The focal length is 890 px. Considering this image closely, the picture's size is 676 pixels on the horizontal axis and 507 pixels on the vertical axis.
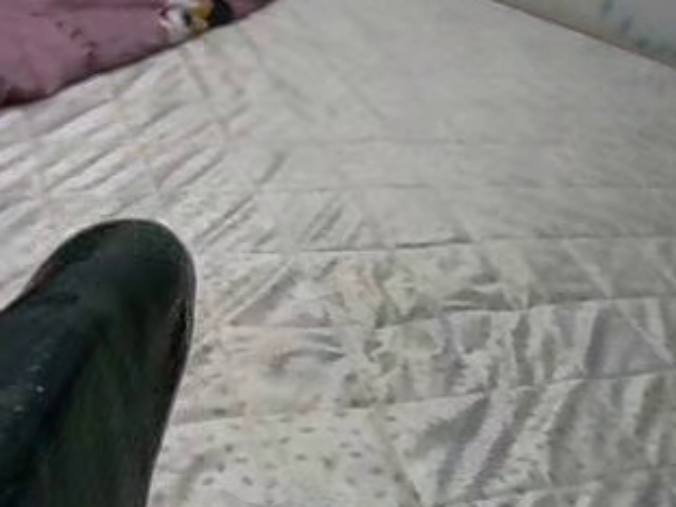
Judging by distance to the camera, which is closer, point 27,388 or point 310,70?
point 27,388

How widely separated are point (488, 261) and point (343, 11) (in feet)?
1.951

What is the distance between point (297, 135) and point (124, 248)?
87.6cm

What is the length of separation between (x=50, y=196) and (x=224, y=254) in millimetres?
161

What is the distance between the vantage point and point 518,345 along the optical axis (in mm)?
740

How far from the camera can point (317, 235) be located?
0.815 metres

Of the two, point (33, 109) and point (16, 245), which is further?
point (33, 109)

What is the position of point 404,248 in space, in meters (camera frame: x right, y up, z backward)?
(0.063, 0.006, -0.825)

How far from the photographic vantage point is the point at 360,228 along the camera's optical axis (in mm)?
839

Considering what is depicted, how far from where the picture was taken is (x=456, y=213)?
35.19 inches

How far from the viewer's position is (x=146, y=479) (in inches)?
3.70

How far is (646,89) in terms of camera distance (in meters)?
1.282

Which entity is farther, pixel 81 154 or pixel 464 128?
pixel 464 128

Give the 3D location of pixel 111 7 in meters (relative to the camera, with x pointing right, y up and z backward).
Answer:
(-0.268, 0.294, -1.070)

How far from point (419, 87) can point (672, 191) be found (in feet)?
1.124

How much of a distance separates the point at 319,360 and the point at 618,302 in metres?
0.315

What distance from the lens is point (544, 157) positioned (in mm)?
1035

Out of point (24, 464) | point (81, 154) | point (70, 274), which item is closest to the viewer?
point (24, 464)

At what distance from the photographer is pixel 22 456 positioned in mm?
64

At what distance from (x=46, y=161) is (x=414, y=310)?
36.6cm

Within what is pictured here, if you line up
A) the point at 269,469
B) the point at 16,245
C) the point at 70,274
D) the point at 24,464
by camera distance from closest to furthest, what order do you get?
1. the point at 24,464
2. the point at 70,274
3. the point at 269,469
4. the point at 16,245

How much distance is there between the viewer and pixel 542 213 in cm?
92.7

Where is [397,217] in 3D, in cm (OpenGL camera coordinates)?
(5.9, 3.6, -86.5)
